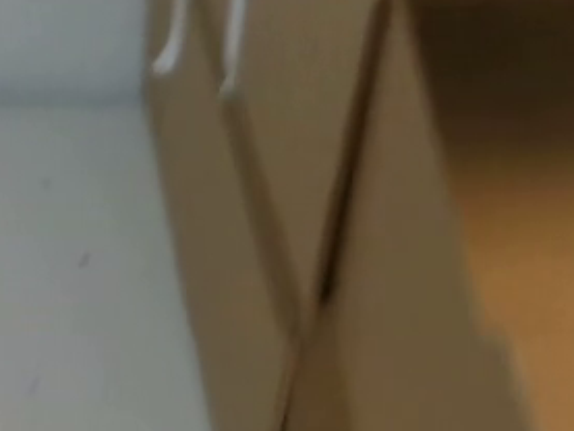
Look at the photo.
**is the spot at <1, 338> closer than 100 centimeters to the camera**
Yes

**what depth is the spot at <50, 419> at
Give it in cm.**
51.6 centimeters

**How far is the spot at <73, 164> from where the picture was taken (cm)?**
63.4 centimeters

